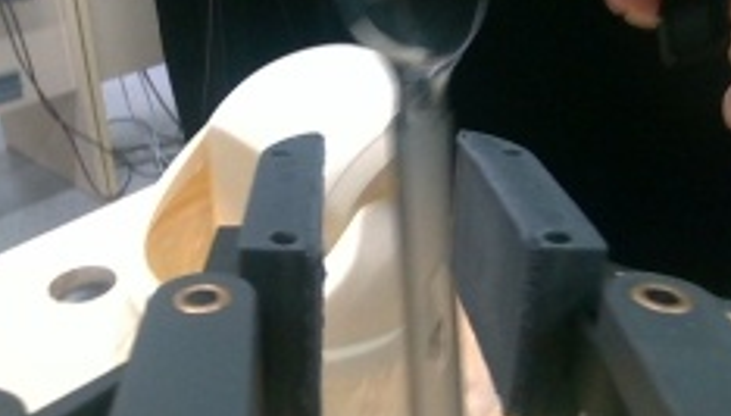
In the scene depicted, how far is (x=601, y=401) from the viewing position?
7.4 cm

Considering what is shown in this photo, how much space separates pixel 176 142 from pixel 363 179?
70.93 inches

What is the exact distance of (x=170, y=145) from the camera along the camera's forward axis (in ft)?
6.342

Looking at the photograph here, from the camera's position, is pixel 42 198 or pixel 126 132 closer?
pixel 42 198

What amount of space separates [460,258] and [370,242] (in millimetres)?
136

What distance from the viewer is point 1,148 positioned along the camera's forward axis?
2.019 m

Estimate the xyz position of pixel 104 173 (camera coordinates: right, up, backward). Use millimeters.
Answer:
(-670, 89, -1697)

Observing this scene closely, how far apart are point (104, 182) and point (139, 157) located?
0.595 ft

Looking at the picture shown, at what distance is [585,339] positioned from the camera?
0.252 ft

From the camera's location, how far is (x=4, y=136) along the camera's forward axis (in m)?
2.020

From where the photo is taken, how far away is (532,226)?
0.080 m

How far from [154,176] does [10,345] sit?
141.1cm

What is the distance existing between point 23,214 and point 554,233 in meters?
1.840

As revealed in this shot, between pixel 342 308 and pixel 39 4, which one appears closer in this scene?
pixel 342 308

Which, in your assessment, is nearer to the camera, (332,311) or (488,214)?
(488,214)

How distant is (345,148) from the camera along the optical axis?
0.803 ft

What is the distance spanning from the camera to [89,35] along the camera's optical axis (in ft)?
5.040

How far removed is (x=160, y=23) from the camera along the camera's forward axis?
1.429 m

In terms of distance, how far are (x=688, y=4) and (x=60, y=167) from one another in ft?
6.217

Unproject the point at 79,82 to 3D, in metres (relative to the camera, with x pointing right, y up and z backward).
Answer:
(-0.693, 0.302, -1.579)

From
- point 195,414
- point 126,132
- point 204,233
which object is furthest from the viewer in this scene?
point 126,132

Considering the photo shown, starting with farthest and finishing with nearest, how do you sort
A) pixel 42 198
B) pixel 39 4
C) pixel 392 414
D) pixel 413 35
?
1. pixel 42 198
2. pixel 39 4
3. pixel 392 414
4. pixel 413 35

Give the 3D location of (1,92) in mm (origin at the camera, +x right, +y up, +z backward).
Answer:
(-809, 256, -1435)
